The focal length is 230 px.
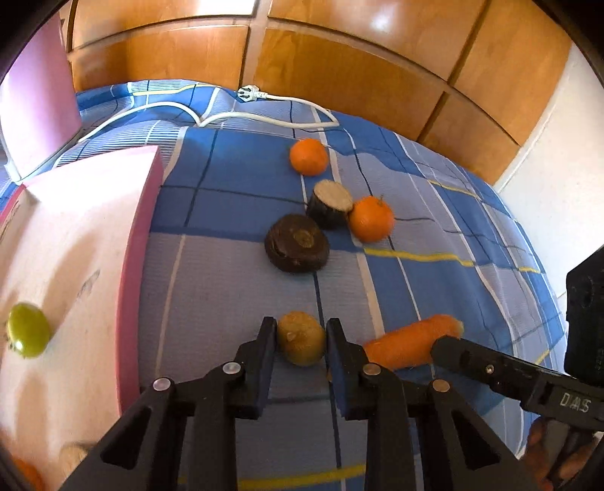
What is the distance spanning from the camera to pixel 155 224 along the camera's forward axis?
143mm

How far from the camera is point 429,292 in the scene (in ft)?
0.564

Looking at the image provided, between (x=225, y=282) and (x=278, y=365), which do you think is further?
(x=225, y=282)

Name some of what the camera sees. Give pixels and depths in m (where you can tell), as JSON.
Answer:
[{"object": "carrot", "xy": [408, 346], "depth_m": 0.117}, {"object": "blue checked sheet", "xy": [234, 211], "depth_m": 0.168}, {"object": "round yellow-brown fruit", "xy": [302, 342], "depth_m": 0.105}, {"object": "white power cord", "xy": [257, 117]}]

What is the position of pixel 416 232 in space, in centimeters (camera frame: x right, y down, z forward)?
(11.9, -3.1, 21.5)

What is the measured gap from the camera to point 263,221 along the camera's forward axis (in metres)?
0.171

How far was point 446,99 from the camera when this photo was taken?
1.052 feet

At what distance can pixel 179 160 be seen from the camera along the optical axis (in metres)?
0.185

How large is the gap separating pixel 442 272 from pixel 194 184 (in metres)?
0.237

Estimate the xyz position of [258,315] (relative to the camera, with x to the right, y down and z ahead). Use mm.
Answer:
(-23, 29, 128)

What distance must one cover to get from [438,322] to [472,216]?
0.272 meters

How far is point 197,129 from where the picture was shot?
195 millimetres

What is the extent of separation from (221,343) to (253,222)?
0.091 metres

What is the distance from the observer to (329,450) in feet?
0.296

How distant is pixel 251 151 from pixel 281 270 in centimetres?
13.9

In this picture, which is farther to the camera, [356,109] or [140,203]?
[356,109]

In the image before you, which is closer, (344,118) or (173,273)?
(173,273)

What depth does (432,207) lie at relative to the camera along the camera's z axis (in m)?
0.256
